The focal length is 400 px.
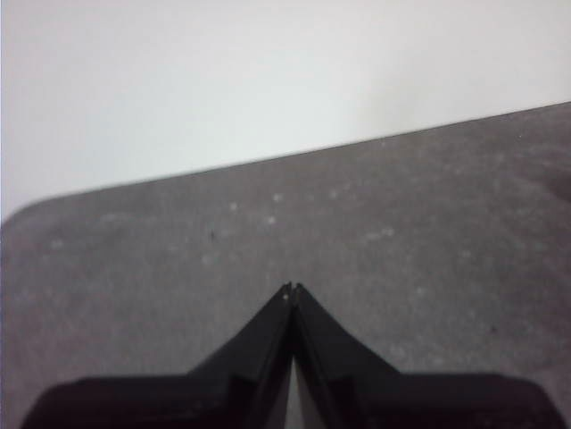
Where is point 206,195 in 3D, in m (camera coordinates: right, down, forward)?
(-0.137, -0.032, 0.646)

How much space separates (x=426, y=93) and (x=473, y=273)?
506 mm

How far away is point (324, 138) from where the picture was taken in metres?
0.785

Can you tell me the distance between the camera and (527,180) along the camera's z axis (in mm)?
527

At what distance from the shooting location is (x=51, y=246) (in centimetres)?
54.8

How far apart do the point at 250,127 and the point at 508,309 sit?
1.791 feet

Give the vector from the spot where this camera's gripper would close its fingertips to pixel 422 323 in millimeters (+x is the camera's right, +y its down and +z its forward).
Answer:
(104, 60, 191)

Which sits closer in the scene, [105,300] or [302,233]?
[105,300]

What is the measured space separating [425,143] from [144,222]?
0.493 meters

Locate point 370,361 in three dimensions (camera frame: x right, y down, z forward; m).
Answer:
(0.016, 0.030, 0.084)

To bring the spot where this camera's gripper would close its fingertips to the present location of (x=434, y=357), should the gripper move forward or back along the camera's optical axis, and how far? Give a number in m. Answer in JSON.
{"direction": "forward", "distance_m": 0.159}

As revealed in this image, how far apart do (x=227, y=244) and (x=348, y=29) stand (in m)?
0.451

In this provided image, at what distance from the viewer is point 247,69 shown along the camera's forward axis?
0.702m

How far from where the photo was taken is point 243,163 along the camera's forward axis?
0.772 meters

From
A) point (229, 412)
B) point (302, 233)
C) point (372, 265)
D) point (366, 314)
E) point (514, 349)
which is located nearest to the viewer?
point (229, 412)

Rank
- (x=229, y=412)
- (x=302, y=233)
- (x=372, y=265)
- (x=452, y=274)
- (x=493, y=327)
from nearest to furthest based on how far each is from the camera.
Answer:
1. (x=229, y=412)
2. (x=493, y=327)
3. (x=452, y=274)
4. (x=372, y=265)
5. (x=302, y=233)

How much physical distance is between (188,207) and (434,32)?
20.94 inches

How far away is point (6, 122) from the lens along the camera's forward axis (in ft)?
2.192

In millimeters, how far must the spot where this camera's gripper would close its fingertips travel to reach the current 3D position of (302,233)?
354

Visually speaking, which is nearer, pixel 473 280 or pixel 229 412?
pixel 229 412

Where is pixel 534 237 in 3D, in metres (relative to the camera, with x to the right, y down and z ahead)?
(0.244, 0.022, 0.410)

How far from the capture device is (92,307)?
407mm

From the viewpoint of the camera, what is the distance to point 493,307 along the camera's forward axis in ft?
1.085

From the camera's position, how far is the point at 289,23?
2.240 ft

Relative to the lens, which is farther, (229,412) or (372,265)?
(372,265)

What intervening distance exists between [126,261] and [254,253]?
0.156 metres

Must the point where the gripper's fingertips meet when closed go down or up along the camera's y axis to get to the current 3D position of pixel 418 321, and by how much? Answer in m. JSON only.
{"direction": "down", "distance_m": 0.058}
